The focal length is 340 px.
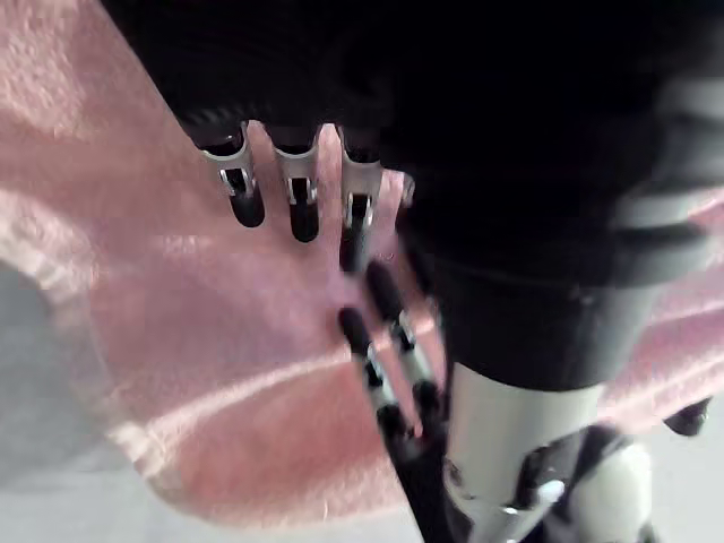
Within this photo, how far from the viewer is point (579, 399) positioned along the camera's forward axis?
0.072 m

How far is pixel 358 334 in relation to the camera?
183 millimetres

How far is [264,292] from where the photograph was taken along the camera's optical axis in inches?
8.04

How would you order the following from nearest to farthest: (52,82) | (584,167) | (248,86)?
(584,167) < (248,86) < (52,82)

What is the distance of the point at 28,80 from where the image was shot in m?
0.152

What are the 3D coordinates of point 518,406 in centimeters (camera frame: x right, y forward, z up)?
(3.3, 7.6, -2.8)

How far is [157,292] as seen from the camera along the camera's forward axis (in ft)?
0.627

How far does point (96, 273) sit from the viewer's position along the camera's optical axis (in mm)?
179

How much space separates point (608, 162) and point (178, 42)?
76mm

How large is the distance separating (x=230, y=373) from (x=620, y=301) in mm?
209

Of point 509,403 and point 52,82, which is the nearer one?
point 509,403

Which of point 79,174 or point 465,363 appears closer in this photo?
point 465,363

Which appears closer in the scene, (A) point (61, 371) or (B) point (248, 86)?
(B) point (248, 86)

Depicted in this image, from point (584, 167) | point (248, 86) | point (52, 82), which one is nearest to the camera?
point (584, 167)

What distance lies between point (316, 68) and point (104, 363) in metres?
0.214

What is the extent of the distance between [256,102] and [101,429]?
216mm

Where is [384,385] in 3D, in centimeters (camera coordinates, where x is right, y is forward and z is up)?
(0.7, 17.3, -5.2)

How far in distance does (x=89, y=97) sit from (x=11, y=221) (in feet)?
0.226

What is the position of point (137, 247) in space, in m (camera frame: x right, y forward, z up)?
(-0.125, 0.183, 0.019)

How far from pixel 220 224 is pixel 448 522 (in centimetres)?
17.5

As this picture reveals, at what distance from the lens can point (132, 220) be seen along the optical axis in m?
0.182

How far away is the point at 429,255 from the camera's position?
0.223 ft

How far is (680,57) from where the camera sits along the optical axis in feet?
0.117
